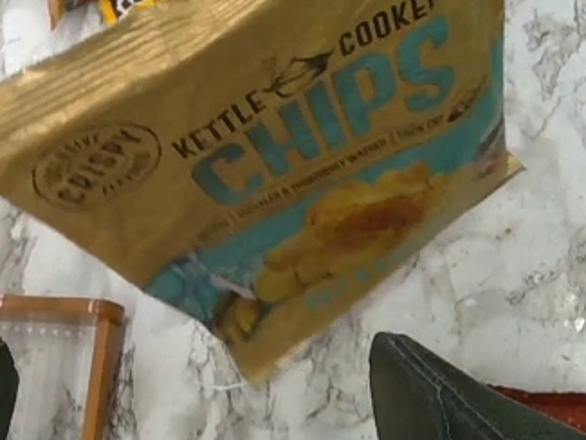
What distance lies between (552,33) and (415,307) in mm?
230

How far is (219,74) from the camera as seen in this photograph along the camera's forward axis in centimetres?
21.7

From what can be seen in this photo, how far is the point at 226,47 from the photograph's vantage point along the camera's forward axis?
0.21 metres

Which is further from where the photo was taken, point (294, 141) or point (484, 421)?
point (294, 141)

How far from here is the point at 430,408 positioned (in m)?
0.11

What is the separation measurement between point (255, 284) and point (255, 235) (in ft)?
0.13

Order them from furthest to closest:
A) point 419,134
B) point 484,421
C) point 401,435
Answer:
point 419,134 → point 401,435 → point 484,421

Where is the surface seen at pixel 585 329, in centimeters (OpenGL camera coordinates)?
(18.5, -7.0, -46.4)

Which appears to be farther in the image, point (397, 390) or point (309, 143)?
point (309, 143)

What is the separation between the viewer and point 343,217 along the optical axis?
1.074ft

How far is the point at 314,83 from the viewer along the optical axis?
24.6 centimetres

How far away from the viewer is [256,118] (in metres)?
0.24

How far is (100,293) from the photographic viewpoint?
0.51m

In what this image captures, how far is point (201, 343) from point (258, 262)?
182mm

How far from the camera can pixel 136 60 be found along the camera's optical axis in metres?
0.20

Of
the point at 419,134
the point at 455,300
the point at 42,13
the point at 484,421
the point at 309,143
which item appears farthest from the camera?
the point at 42,13

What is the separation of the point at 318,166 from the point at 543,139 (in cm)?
28.0

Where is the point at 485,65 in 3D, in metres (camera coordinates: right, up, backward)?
(0.077, 0.062, -0.297)

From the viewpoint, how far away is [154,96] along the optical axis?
0.21 m

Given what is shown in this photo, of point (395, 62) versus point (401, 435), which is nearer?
point (401, 435)

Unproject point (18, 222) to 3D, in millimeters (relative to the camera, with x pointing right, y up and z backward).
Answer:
(-215, -2, -536)

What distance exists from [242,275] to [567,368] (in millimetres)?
245

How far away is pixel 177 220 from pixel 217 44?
0.08 metres
